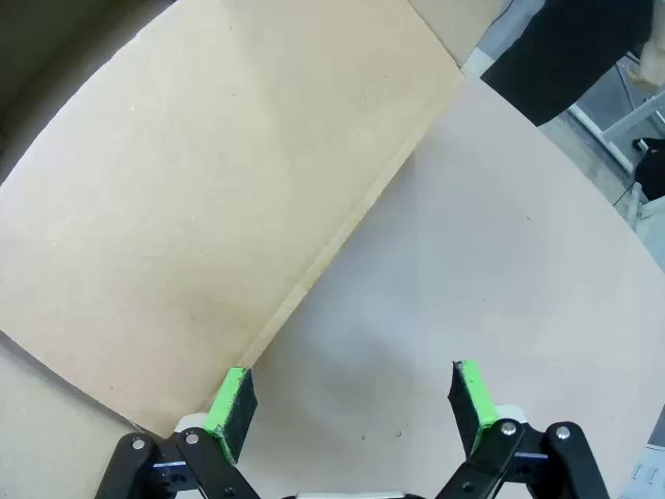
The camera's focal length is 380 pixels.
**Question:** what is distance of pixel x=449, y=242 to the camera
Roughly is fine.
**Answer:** 10 inches

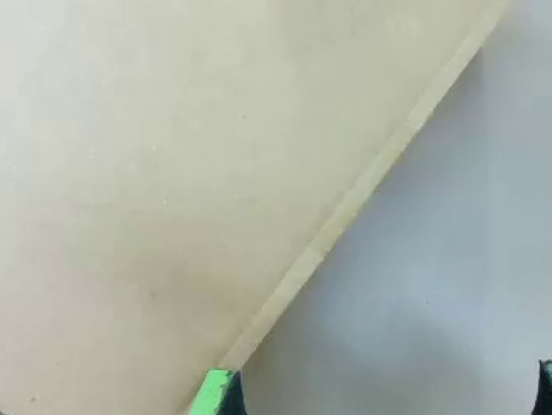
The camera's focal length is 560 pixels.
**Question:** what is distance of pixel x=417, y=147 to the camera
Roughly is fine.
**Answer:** 10 inches

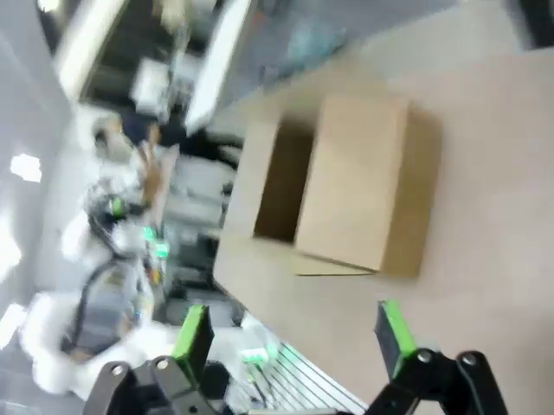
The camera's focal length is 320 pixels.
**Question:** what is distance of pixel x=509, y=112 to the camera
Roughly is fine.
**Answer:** 13 inches

